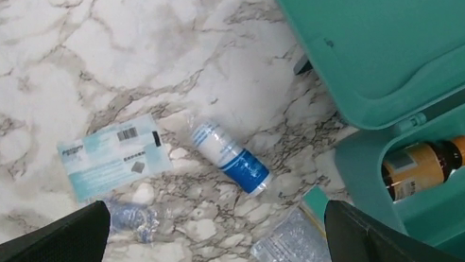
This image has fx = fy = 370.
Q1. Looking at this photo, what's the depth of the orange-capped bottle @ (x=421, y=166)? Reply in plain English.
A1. About 33.2 cm.

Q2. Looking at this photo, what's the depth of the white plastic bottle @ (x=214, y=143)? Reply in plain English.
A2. About 33.6 cm.

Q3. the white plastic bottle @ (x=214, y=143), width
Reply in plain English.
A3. I'd put it at 2.7 cm.

